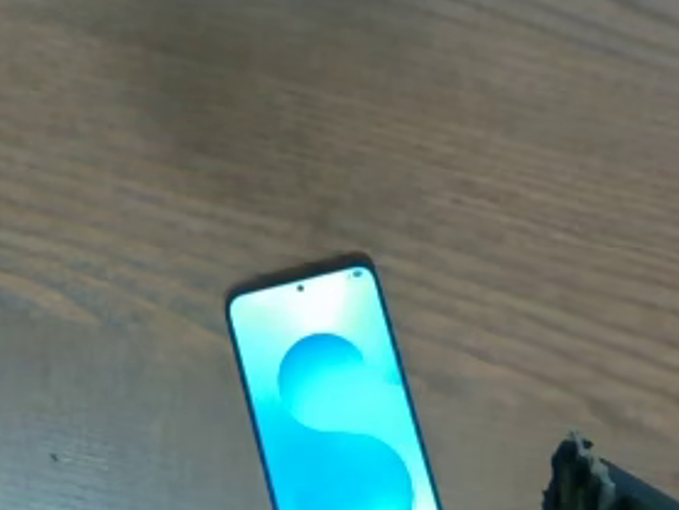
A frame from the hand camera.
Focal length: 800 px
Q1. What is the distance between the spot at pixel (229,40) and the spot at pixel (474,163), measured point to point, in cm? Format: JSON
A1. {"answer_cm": 14.0}

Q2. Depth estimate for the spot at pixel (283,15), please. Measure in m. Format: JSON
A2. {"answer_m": 0.410}

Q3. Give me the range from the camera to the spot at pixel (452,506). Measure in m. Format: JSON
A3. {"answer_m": 0.395}

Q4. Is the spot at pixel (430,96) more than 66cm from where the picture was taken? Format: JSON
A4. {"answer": false}

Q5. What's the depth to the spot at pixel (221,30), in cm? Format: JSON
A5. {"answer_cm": 40.2}

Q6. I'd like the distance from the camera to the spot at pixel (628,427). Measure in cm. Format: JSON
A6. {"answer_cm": 42.0}

